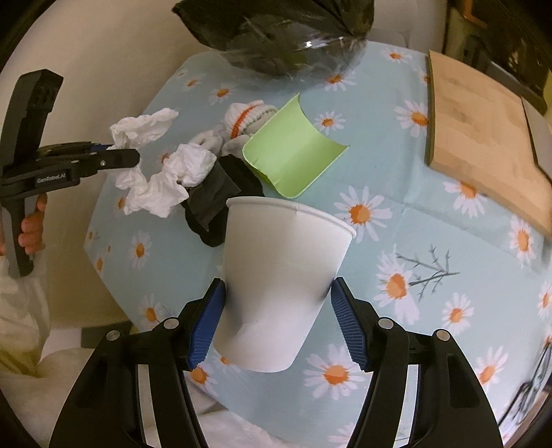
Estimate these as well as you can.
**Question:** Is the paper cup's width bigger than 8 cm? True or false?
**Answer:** False.

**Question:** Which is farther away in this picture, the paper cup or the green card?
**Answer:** The green card.

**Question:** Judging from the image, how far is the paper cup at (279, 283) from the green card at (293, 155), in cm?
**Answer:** 14.6 cm.

